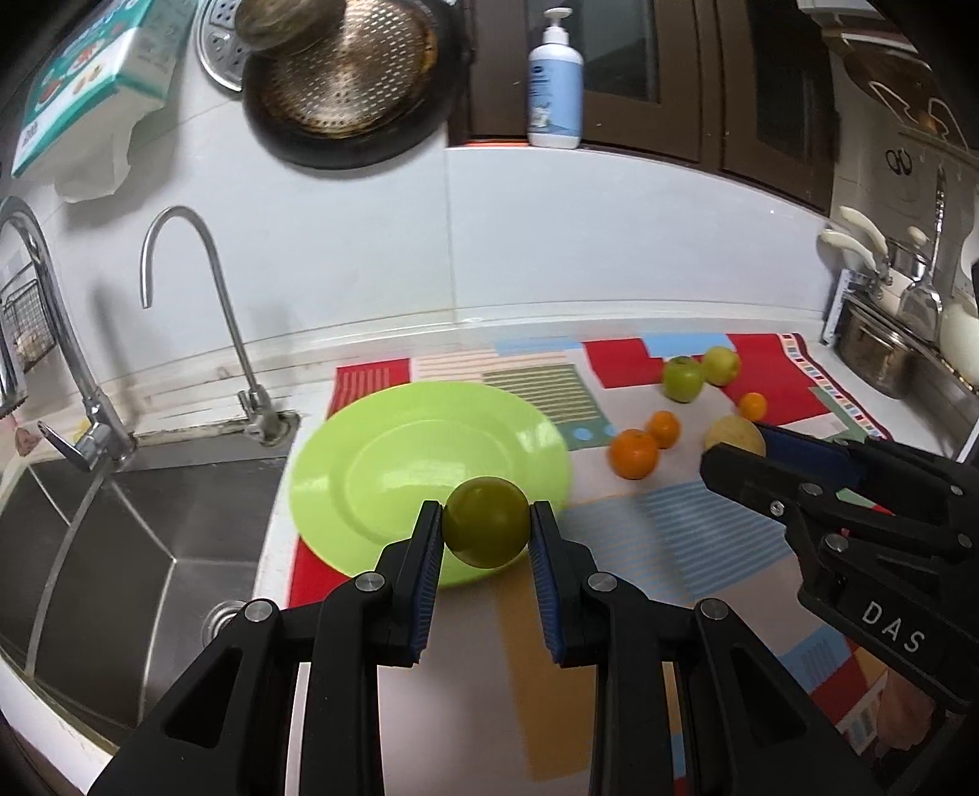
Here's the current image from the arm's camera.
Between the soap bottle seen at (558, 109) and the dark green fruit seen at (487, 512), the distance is 41.3 centimetres.
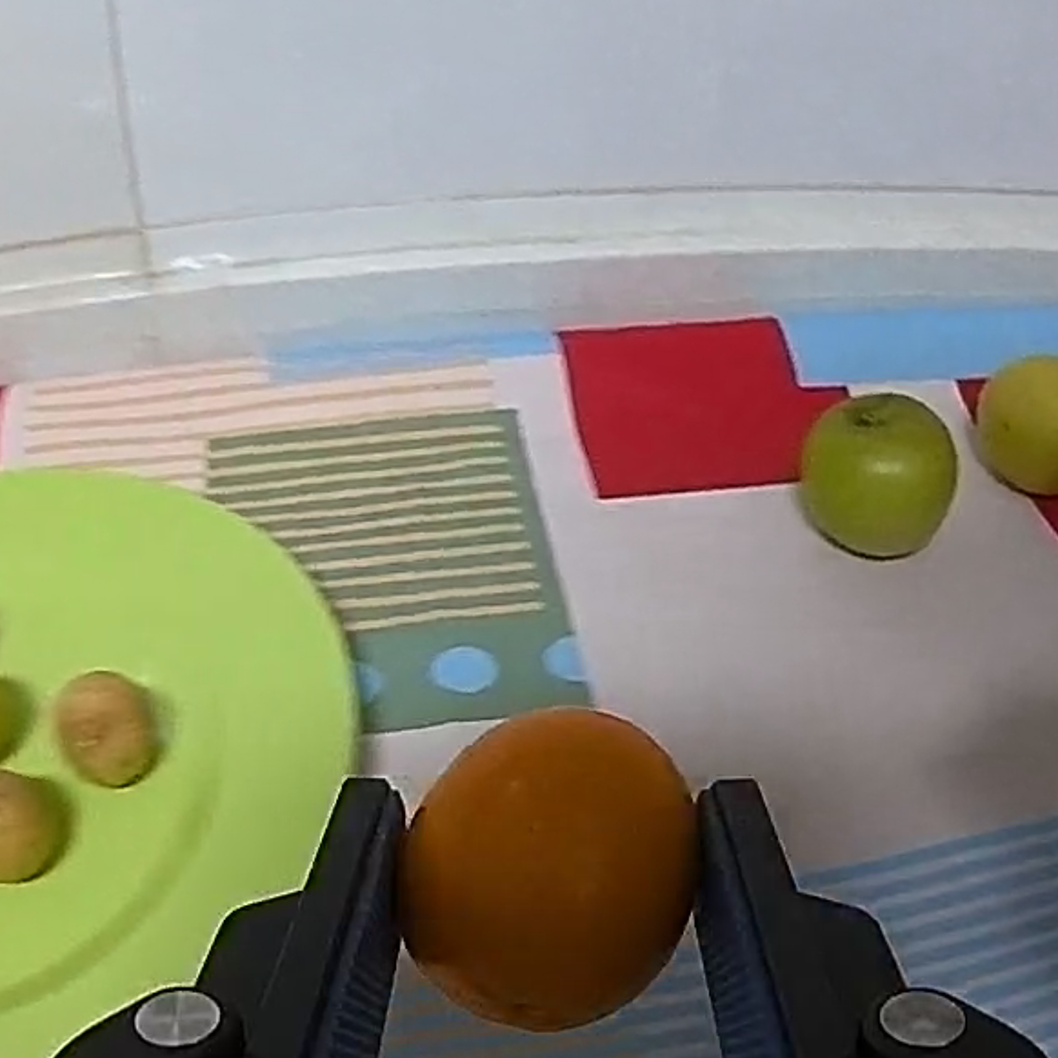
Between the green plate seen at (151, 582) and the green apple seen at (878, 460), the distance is 21.3 centimetres.
